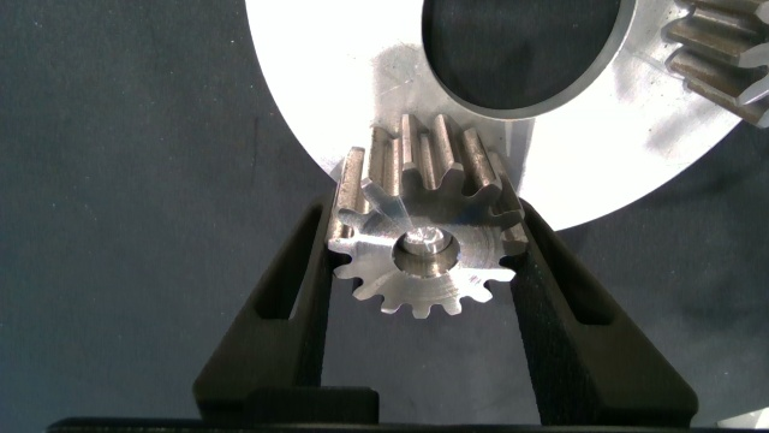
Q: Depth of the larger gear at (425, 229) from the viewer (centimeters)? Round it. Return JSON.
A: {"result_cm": 10}
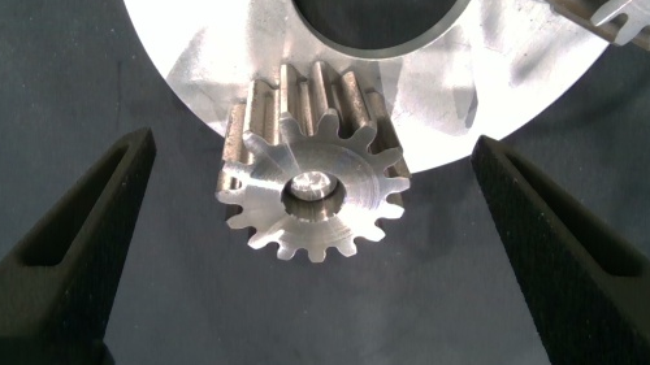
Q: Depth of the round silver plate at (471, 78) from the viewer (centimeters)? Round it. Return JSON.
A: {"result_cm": 13}
